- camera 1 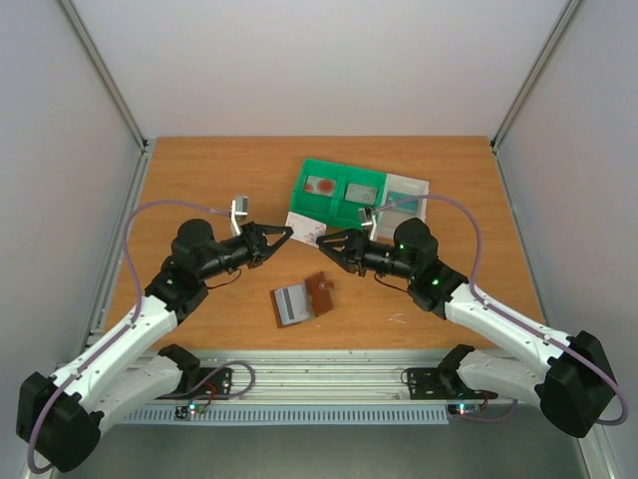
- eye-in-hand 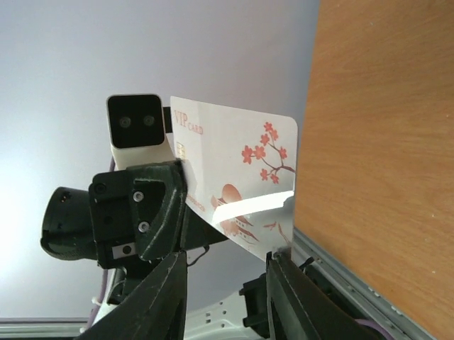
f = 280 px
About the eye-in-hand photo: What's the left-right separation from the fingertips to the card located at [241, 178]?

5 mm to the right

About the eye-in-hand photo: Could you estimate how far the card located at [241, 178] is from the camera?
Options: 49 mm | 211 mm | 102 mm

102 mm

